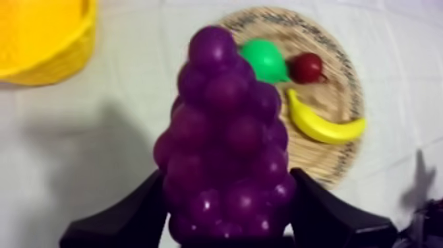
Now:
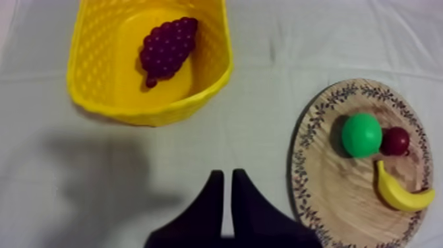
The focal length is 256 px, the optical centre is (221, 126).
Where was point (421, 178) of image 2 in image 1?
[348, 107]
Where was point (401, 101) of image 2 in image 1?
[314, 26]
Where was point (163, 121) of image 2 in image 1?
[52, 75]
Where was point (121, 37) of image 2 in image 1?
[23, 9]
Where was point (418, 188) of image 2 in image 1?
[345, 119]
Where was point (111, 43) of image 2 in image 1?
[13, 16]
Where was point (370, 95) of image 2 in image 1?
[273, 22]
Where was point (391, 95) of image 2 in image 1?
[301, 21]
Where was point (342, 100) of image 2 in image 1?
[238, 30]
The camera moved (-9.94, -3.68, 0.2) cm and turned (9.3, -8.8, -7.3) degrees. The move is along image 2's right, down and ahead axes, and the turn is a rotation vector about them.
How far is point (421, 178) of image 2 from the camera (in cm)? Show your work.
In image 1: (348, 107)
Lens distortion: too large to triangulate
Depth by eye: about 37.6 cm
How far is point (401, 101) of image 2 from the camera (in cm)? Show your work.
In image 1: (314, 26)
Lens distortion: too large to triangulate
Depth by eye: about 40.5 cm
